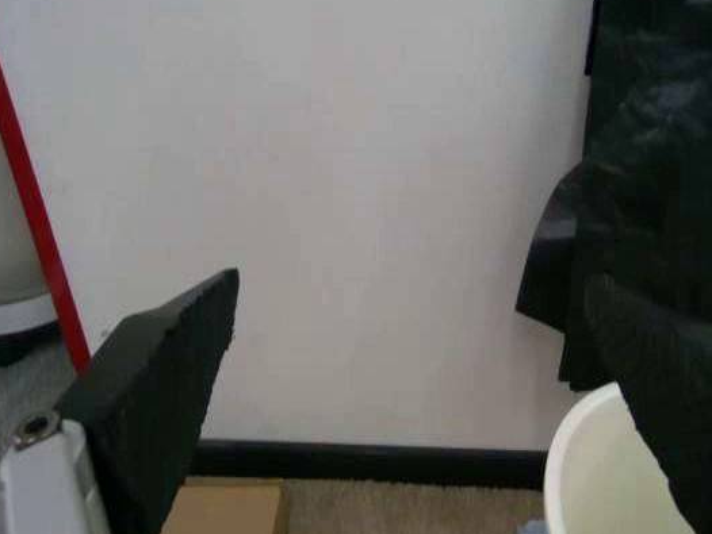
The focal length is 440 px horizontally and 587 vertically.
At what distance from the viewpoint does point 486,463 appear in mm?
527

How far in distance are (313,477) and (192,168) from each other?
0.324 meters

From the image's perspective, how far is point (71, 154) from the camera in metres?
0.482

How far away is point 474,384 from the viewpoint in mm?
497

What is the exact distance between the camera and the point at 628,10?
0.364m

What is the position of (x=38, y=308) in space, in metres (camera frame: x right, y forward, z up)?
(-0.563, 0.804, -0.057)

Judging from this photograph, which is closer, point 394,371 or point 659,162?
point 659,162

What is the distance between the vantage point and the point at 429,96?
0.411 meters

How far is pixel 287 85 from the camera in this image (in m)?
0.427

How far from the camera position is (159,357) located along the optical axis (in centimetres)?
8.9

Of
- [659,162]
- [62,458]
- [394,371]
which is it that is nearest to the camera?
[62,458]

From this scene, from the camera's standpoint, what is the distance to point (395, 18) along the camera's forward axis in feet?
1.295

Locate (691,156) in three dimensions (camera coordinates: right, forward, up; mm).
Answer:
(290, 366, 72)

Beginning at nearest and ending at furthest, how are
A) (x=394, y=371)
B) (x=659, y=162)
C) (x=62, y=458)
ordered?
1. (x=62, y=458)
2. (x=659, y=162)
3. (x=394, y=371)

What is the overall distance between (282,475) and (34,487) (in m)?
0.543

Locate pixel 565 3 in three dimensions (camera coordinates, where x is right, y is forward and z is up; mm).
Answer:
(181, 373, 170)

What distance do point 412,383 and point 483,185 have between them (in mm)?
190

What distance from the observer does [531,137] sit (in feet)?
1.341

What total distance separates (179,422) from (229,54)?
38.3 centimetres

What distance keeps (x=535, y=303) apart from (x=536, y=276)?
22mm

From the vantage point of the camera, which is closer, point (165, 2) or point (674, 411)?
point (674, 411)

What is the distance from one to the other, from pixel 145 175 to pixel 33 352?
56.3 cm

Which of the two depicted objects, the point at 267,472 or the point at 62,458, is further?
the point at 267,472
